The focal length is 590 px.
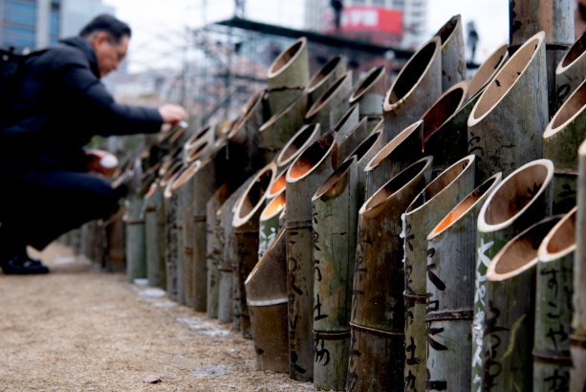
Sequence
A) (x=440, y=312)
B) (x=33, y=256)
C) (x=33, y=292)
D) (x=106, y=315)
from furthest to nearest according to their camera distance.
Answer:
1. (x=33, y=256)
2. (x=33, y=292)
3. (x=106, y=315)
4. (x=440, y=312)

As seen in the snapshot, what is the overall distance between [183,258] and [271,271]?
4.55 feet

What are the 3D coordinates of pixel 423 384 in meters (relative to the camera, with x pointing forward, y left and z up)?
(1.60, -0.36, -0.52)

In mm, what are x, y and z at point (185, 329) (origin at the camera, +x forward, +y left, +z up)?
(2840, 512, -639)

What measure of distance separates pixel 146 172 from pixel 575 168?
395 cm

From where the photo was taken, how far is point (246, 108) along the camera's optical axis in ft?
12.8

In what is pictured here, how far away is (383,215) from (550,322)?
63 cm

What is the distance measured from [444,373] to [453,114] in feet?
2.72

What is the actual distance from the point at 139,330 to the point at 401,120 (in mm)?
1590

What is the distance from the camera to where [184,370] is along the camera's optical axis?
7.19 feet

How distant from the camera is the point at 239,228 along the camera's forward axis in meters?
2.58

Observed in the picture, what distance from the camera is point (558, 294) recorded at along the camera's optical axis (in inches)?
45.3

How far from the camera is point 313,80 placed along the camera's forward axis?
3.45 meters

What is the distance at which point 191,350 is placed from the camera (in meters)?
2.46

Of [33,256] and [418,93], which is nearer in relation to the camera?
[418,93]

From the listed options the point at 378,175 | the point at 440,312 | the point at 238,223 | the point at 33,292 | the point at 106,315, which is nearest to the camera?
the point at 440,312

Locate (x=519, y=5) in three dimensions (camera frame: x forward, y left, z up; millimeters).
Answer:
(2159, -836, 704)

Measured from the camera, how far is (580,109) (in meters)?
1.49

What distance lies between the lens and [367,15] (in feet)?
175

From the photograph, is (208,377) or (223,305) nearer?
(208,377)

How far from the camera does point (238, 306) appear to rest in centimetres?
271

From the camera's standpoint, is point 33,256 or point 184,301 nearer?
point 184,301

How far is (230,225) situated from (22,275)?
237 cm
